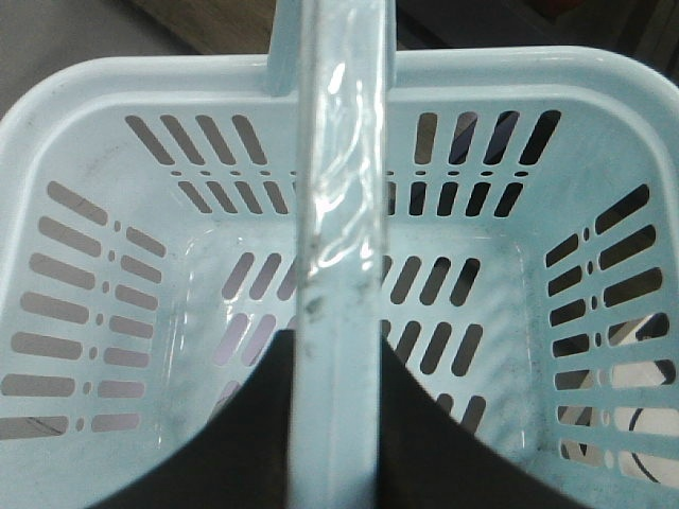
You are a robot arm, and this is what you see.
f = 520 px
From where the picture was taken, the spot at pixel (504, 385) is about 30.1cm away.
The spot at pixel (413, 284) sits 32.7cm from the camera.
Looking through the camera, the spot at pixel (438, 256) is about 33.0cm away.
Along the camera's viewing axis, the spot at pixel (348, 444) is 7.9cm out.
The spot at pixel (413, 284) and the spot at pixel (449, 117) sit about 13.0cm from each other.
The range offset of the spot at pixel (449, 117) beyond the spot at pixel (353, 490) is 14.8cm.
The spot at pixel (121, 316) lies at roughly 29.8cm from the camera.
